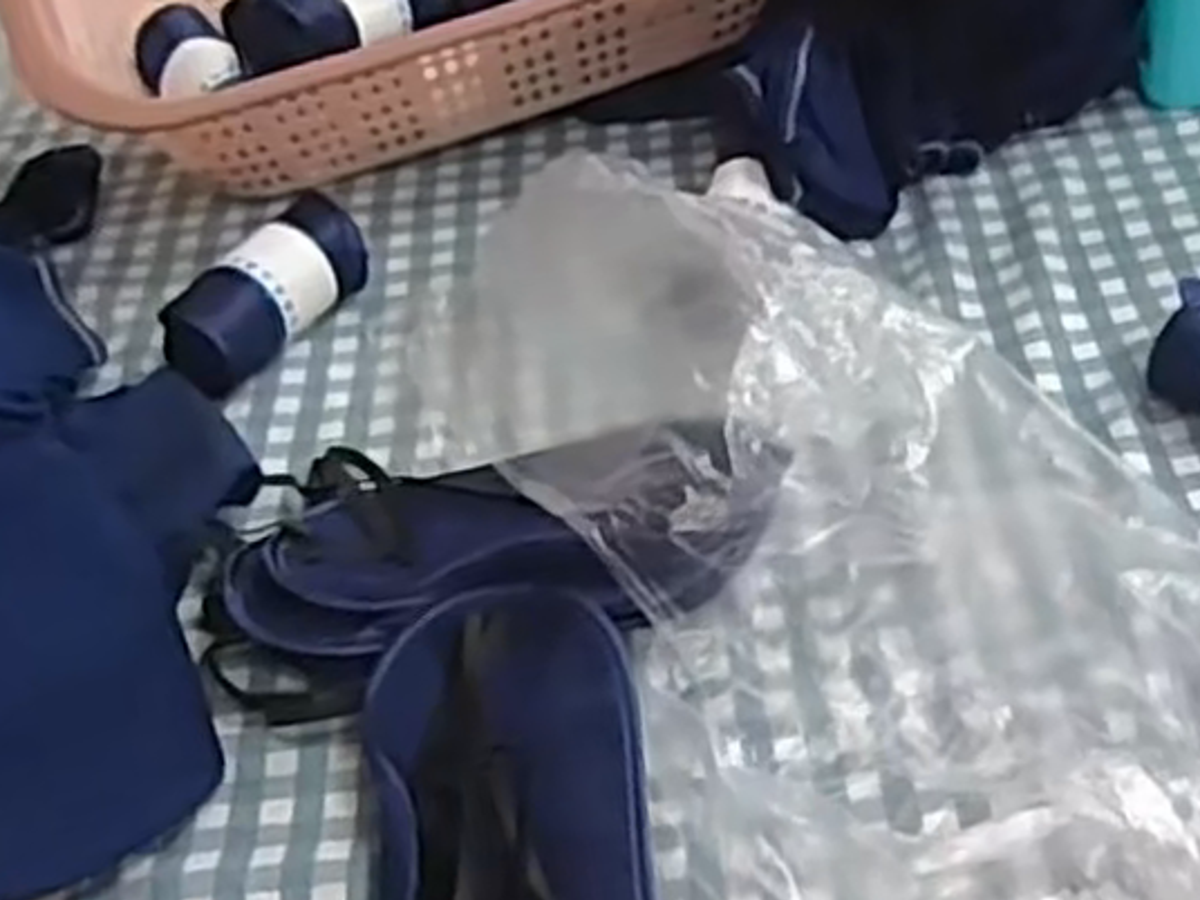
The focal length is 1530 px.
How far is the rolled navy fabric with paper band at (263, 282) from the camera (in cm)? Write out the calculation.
Opposite edges: (171, 369), (354, 220)
True size ≈ 9.8 cm
Size in pixels = √((354 − 171)² + (369 − 220)²) = 236 px
Distance = focal length × true size / size in pixels = 1530 × 9.8 / 236 = 63.5 cm
